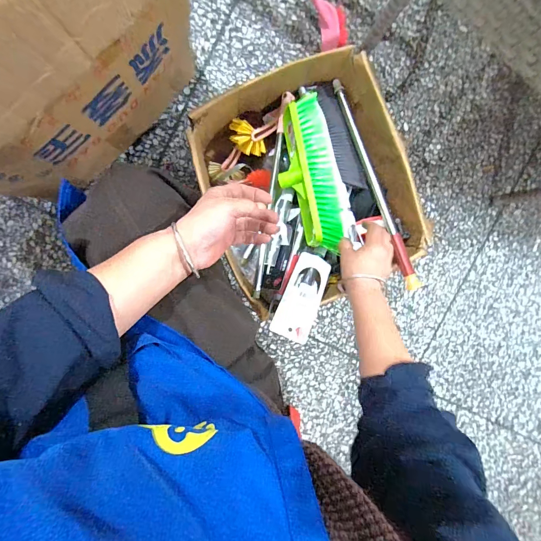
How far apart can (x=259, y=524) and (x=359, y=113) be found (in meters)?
0.707

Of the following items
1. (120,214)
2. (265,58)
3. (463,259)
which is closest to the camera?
(120,214)

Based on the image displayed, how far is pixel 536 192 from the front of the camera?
88.6cm

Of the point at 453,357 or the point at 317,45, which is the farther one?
the point at 453,357

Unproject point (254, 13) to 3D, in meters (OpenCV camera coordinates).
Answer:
(-0.038, -0.597, 0.763)

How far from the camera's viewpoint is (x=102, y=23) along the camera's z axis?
38.6cm

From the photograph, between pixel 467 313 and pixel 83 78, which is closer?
pixel 83 78

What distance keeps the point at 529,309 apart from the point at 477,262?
0.701 feet

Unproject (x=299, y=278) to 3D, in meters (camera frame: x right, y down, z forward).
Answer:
(0.054, 0.015, 0.620)

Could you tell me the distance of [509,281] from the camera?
910mm

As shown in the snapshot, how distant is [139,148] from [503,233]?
96.5 centimetres

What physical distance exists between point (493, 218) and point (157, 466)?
3.286ft

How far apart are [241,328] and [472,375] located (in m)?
0.838

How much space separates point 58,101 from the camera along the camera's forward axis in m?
0.430

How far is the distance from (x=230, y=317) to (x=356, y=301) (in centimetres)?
17.8

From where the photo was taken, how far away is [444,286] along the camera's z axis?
2.927 feet

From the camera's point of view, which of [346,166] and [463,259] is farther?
[463,259]

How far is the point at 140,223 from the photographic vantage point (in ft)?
1.125

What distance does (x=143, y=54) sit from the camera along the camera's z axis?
50.6 cm

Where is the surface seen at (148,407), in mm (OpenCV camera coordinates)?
(-98, 110, 264)

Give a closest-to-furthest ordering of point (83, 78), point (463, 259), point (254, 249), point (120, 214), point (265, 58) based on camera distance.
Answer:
point (120, 214) → point (83, 78) → point (254, 249) → point (265, 58) → point (463, 259)

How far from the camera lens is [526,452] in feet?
3.229

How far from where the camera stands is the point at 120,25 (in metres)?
0.411
